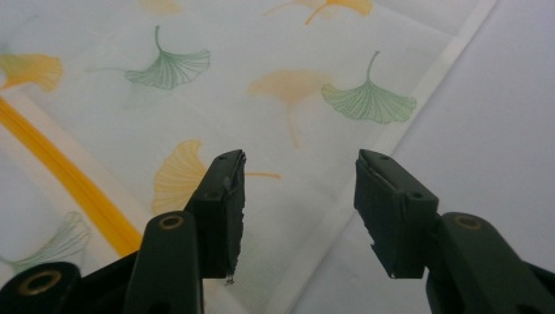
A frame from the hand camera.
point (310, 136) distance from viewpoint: 6.3 inches
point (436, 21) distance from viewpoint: 8.4 inches
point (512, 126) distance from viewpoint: 6.8 inches
